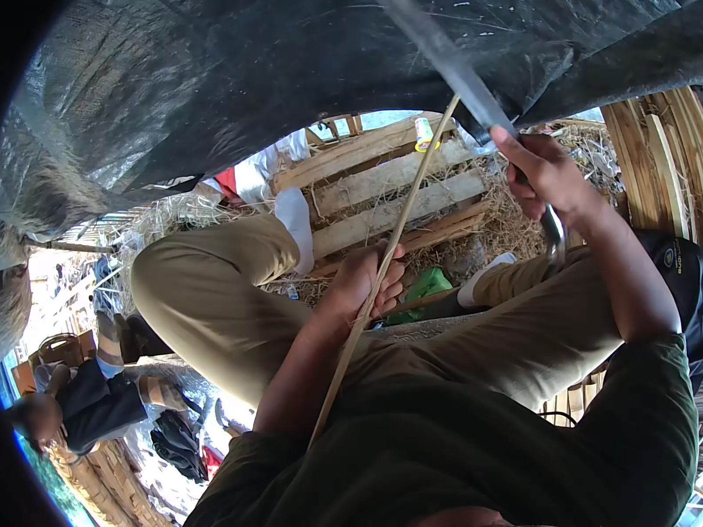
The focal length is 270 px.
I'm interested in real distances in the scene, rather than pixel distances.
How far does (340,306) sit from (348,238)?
19.82 inches

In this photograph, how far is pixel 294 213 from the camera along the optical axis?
0.770 m

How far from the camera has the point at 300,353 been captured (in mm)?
321

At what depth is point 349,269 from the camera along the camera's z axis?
1.049 feet

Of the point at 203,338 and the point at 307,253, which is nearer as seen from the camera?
the point at 203,338

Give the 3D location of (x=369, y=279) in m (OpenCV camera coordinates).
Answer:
(0.020, 0.018, 0.311)

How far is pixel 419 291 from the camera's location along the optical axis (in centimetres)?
99.8

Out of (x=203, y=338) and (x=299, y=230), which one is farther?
(x=299, y=230)

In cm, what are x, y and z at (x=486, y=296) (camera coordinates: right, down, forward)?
(32.9, 8.2, 59.9)

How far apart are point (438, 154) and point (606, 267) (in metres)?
0.648

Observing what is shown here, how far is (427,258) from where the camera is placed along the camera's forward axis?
41.53 inches

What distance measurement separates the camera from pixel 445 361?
40.2cm

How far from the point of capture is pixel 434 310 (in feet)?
3.033

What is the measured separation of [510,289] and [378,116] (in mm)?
1120

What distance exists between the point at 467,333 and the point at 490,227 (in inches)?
31.23

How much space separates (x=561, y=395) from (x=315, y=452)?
0.568 meters

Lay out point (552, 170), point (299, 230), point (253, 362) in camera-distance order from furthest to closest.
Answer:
point (299, 230), point (253, 362), point (552, 170)

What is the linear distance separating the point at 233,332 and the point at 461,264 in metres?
0.934

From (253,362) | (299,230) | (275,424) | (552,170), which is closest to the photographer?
(552,170)

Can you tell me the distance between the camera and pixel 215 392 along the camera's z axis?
2.126 ft

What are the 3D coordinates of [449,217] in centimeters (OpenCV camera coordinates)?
(30.7, -14.7, 80.3)

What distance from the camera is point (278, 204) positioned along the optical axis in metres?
0.792

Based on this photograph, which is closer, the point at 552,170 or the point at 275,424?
the point at 552,170
